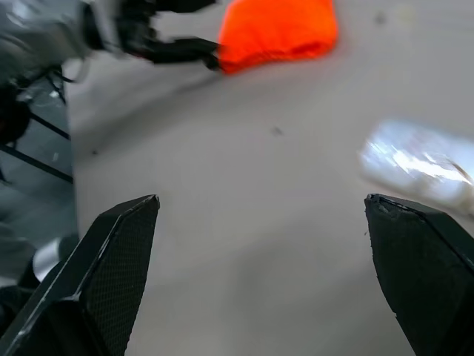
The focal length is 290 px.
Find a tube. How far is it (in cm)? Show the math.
Pixel: (423, 166)
Edge pixels: (413, 195), (434, 130)
Apparent size = √((434 − 413)² + (195 − 130)²) = 68 px
Real size ≈ 3.9 cm
Depth = focal length × real size ÷ apparent size = 290 × 3.9 ÷ 68 = 16.6 cm
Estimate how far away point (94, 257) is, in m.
0.061
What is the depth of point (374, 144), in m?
0.175
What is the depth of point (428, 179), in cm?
16.0
